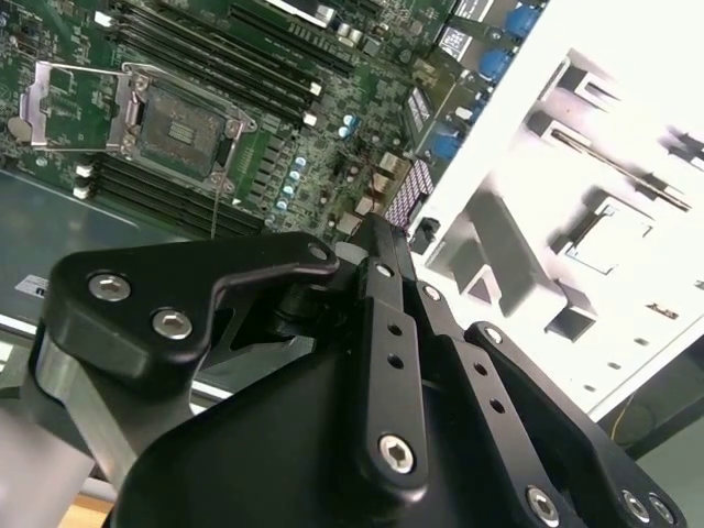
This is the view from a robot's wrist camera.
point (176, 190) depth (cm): 36
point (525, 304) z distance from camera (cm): 25
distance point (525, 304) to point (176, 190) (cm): 28
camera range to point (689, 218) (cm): 38
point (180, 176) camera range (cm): 35
